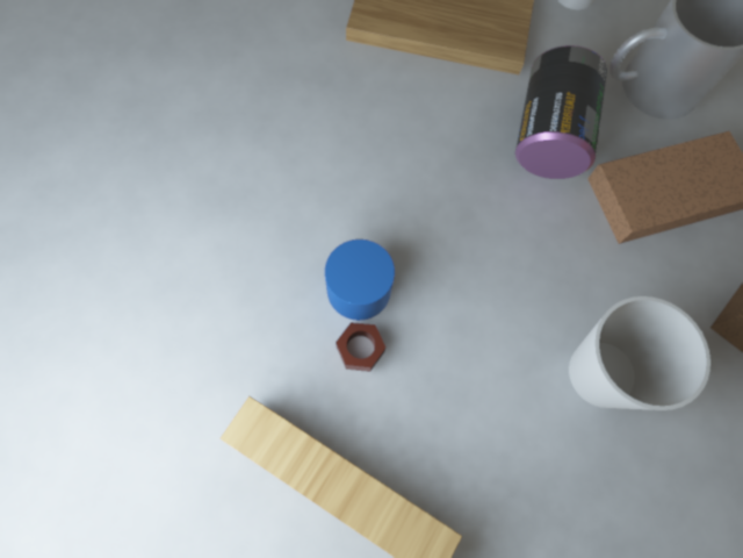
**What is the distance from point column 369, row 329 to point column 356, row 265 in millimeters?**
58

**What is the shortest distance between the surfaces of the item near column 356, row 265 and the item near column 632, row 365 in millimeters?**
165

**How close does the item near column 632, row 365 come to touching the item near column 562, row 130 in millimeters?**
151

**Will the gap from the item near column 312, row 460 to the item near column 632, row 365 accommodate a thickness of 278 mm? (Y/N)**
N

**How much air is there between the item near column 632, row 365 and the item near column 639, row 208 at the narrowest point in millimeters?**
96

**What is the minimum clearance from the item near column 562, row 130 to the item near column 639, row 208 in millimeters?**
9

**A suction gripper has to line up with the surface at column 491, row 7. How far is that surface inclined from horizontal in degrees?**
0

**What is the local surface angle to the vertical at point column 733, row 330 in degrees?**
0

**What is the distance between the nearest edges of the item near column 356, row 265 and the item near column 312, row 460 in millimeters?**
105

